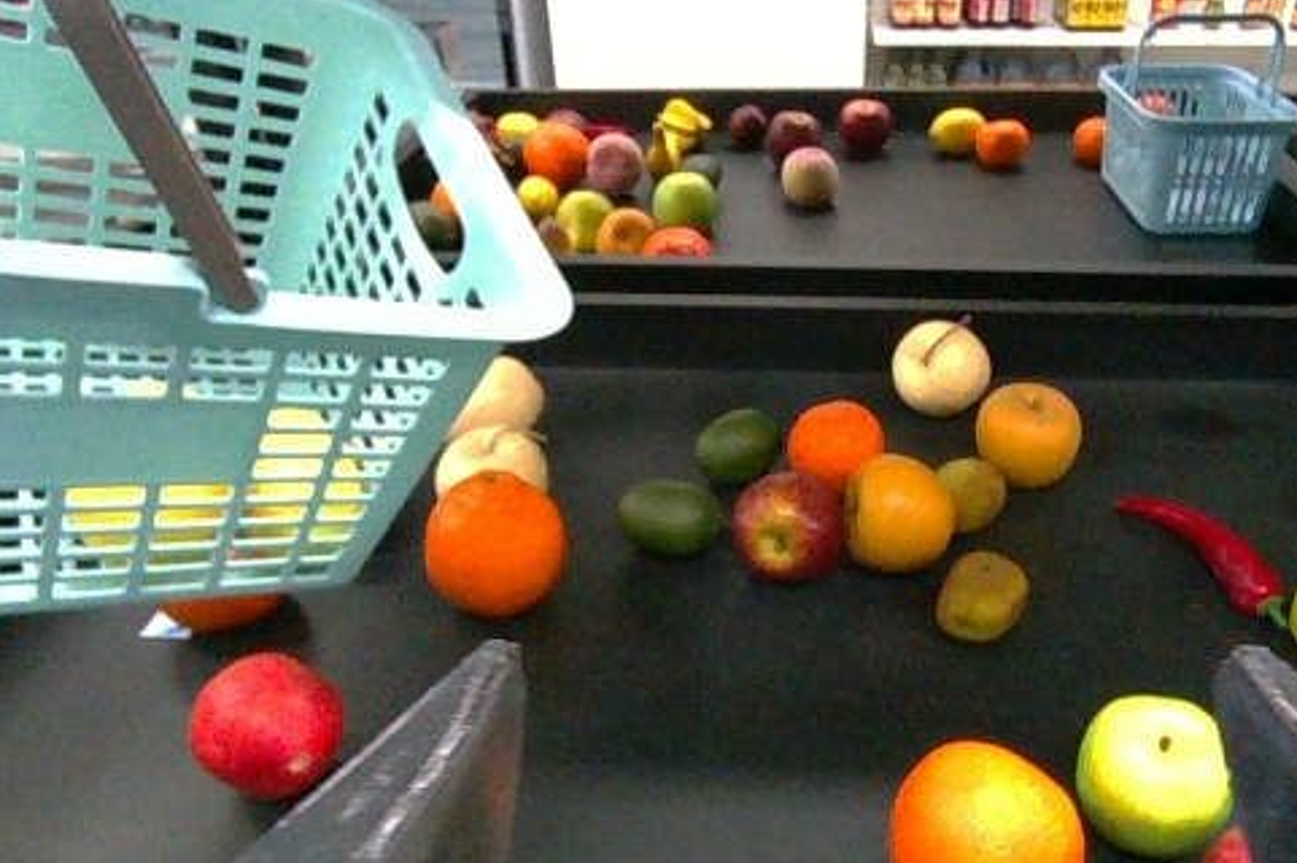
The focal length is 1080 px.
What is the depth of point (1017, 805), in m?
0.514
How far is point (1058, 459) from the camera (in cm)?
86.9
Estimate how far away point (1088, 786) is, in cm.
58.5
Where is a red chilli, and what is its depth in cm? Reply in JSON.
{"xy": [1244, 573], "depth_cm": 75.5}
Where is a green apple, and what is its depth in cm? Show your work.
Pixel: (1155, 769)
Edges: (1154, 697), (1154, 856)
Size in the image = 856 - 697 = 159 px
Physical size ≈ 8.3 cm
Distance from the camera = focal length · physical size / size in the image = 1080 · 8.3 / 159 = 56.4 cm
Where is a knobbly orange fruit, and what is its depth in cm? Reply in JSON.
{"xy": [985, 837], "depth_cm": 50.4}
